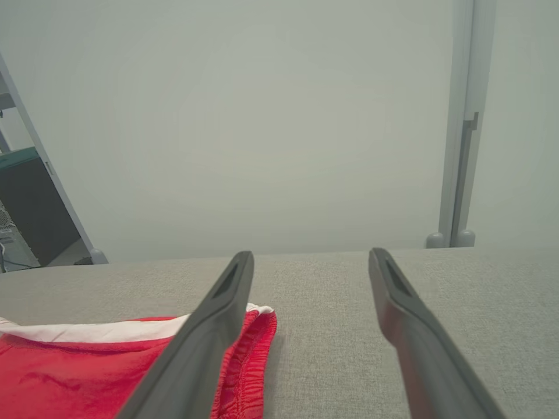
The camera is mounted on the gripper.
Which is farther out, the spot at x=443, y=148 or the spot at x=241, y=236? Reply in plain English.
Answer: My answer is the spot at x=241, y=236.
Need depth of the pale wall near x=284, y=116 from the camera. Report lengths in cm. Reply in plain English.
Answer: Around 59 centimeters.
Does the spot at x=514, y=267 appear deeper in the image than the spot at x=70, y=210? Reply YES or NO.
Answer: NO
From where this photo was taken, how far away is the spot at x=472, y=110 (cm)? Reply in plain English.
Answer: 53 centimeters or so.
